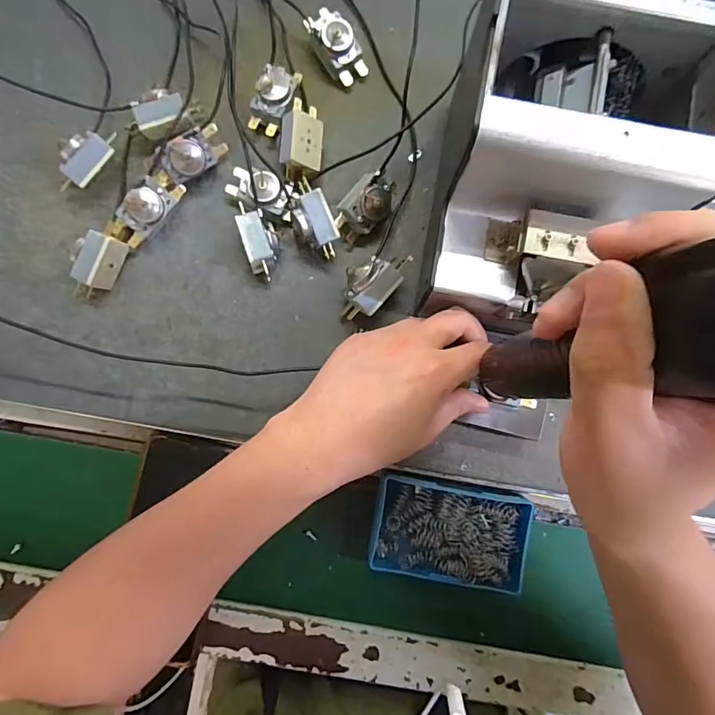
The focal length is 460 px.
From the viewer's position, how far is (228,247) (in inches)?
14.26

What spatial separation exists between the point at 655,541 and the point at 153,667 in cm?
27.7

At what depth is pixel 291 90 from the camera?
1.181 ft

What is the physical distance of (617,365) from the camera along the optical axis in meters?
0.132

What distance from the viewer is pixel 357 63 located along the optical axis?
372 millimetres

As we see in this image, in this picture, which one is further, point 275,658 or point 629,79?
point 275,658

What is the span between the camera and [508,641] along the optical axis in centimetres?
35.9

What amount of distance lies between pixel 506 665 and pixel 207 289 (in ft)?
1.220

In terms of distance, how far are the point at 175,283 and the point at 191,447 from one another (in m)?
0.130

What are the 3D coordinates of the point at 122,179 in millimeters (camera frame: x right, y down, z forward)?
(-187, -141, 367)

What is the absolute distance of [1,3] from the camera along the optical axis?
1.246 feet

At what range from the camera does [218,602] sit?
359 millimetres

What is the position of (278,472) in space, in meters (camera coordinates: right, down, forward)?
(-0.044, 0.063, 0.254)

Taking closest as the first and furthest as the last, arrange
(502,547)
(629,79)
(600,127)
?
(600,127), (629,79), (502,547)

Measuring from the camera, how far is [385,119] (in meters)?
0.382

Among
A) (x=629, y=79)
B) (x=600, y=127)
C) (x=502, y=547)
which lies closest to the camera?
(x=600, y=127)

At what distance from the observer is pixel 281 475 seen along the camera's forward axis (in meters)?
0.254

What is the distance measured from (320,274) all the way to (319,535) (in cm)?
20.7

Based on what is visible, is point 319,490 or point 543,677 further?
point 543,677

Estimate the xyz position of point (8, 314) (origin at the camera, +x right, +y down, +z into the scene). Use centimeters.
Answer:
(-26.8, -3.3, 35.5)

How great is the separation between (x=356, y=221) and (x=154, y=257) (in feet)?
0.526

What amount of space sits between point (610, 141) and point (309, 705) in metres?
0.439

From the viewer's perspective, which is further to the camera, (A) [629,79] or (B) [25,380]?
(B) [25,380]
